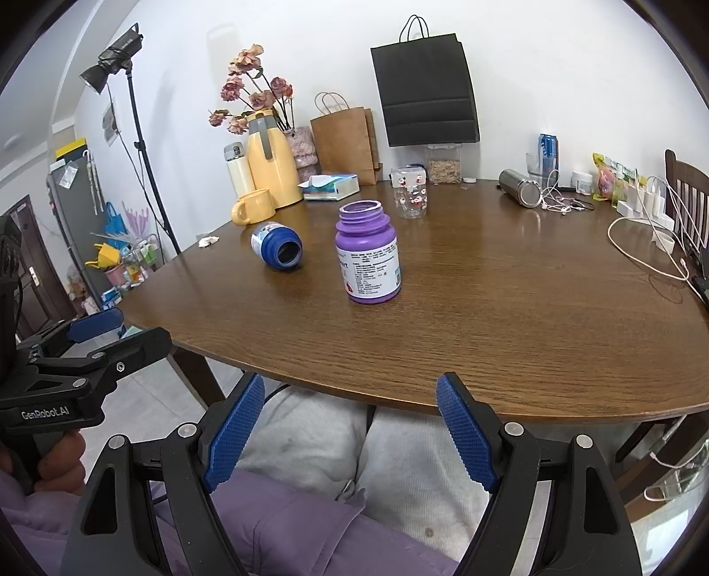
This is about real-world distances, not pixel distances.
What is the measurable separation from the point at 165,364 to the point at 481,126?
1.99 metres

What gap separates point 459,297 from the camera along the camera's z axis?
27.5cm

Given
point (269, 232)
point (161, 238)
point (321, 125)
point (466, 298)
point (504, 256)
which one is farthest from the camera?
point (161, 238)

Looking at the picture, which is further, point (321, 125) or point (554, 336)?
point (321, 125)

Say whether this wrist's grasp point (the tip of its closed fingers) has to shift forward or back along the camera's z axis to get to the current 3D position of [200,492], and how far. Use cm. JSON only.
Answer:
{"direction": "back", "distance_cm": 8.3}

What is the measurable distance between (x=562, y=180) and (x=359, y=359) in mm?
873

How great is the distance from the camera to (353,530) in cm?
14.4

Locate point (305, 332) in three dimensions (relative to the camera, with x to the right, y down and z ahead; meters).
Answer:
(-0.046, 0.031, 0.276)

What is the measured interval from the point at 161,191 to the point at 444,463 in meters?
1.94

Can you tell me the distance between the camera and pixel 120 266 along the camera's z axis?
5.592ft

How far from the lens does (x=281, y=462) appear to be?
24.3cm

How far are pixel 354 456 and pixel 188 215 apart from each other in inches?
63.86

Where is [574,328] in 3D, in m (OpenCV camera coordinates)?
(0.217, 0.027, 0.199)

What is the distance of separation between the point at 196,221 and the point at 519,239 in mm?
1597

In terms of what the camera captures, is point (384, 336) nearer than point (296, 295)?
Yes

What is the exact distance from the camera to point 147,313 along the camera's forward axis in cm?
38.8

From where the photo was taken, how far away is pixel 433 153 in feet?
2.20

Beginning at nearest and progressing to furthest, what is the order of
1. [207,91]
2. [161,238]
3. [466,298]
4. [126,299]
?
[466,298], [126,299], [207,91], [161,238]

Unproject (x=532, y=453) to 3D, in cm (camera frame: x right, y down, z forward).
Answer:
(5.3, 4.4, 5.7)

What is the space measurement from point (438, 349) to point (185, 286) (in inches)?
17.63

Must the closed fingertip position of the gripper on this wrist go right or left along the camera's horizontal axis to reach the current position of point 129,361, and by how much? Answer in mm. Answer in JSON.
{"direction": "left", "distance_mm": 114}

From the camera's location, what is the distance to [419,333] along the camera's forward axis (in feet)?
0.80

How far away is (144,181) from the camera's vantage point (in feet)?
4.44

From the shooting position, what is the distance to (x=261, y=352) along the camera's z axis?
0.857 feet

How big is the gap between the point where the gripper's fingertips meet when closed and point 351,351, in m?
0.11

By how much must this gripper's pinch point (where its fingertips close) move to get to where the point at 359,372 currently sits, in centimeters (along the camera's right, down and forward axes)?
(0.5, 2.2, 9.1)
